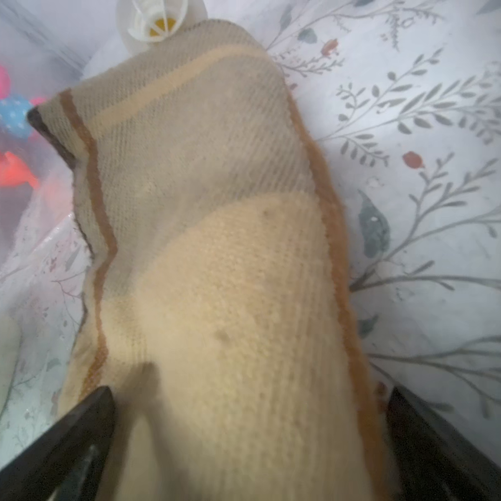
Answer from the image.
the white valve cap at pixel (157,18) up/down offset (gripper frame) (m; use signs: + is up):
0.13
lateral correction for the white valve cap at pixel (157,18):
left
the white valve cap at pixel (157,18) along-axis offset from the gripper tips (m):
0.18
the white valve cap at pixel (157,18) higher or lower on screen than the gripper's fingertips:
higher
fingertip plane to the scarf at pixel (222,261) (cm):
1
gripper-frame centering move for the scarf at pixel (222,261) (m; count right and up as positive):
-0.01, 0.05
